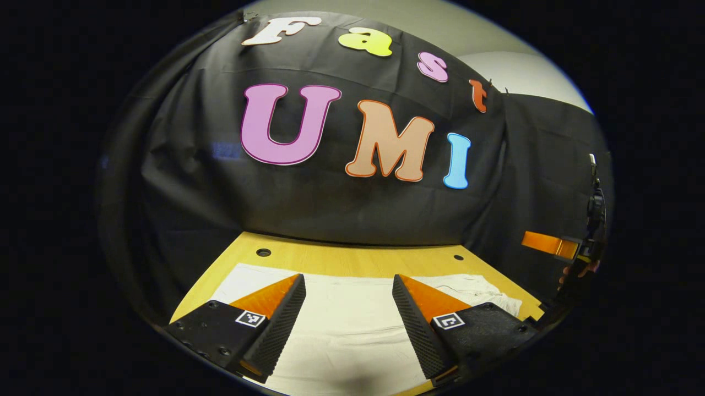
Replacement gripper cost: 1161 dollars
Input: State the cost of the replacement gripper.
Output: 1161 dollars
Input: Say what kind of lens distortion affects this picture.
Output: Strong fisheye curvature with dark edges
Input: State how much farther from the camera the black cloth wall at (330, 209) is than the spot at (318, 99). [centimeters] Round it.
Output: 15 cm
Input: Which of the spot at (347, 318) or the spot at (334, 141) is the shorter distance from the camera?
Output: the spot at (347, 318)
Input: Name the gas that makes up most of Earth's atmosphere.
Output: Nitrogen
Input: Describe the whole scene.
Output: A two-fingered gripper in black and orange reaches over a light wooden table partly covered by a white sheet. Behind the table hangs a dark cloth with colourful letters spelling "Fast UMI".
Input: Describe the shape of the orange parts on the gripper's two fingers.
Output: The orange parts look roughly triangular, like wedges.
